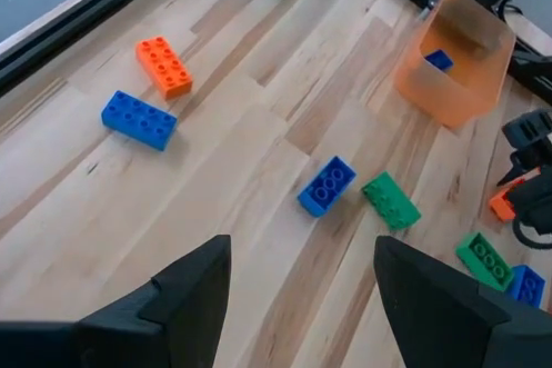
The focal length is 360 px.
> Which direction, left or right, would the blue block @ <132, 117> need to go to end up on the other side of the green block @ <485, 264> as seen by the camera?
A. right B. left
A
> After mirroring the image left-to-right, would the blue block @ <132, 117> sit to the right or left of the blue brick @ <524, 289>?
A. left B. right
B
> If a level laser beam moves upward across the image from its bottom, which of the green block @ <485, 264> or the blue block @ <132, 117> does it cross first?
A. the green block B. the blue block
A
> Would turning the camera to the right make the green block @ <485, 264> drift toward the edge of the frame?
A. no B. yes
A
